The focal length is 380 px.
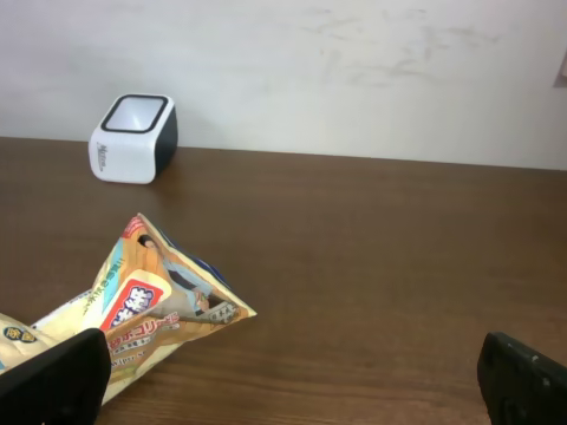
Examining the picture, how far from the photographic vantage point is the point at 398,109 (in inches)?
22.45

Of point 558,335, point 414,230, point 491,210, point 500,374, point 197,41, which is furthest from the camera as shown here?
point 197,41

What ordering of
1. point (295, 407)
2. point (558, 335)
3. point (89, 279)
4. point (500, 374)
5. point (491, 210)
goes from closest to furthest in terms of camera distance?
point (500, 374) < point (295, 407) < point (558, 335) < point (89, 279) < point (491, 210)

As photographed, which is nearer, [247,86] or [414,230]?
[414,230]

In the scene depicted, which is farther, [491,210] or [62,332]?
[491,210]

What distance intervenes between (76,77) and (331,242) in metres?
0.478

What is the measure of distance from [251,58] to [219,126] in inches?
4.66

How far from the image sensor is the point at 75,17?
55.0 cm

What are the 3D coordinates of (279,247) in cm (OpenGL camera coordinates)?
(-0.4, -3.6, -40.3)

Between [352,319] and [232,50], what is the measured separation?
41.9 centimetres

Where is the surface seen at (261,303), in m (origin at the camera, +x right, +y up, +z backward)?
(-0.019, -0.079, -0.333)

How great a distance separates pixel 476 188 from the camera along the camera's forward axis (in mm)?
532

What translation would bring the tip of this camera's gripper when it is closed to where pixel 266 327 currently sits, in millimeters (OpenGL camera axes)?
(-16, -58, -215)

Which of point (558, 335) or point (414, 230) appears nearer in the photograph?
point (558, 335)

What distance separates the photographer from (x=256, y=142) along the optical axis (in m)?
0.619

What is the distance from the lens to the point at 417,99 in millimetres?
560

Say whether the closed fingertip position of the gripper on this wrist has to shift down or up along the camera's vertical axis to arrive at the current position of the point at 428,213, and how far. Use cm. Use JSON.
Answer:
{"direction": "up", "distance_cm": 3.4}

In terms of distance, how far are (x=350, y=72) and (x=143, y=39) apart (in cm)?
30.3

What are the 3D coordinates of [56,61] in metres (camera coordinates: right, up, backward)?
(-0.346, 0.229, -0.585)

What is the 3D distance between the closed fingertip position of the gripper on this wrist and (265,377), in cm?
19.5

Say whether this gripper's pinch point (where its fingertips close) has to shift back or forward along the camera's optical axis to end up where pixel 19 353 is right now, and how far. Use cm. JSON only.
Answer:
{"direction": "forward", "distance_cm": 14.0}

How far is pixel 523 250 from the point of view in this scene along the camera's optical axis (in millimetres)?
408

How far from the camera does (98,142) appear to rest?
494mm

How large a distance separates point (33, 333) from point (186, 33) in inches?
17.43

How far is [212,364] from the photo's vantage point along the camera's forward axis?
0.279m

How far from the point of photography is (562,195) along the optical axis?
0.522 m

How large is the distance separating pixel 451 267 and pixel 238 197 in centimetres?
26.3
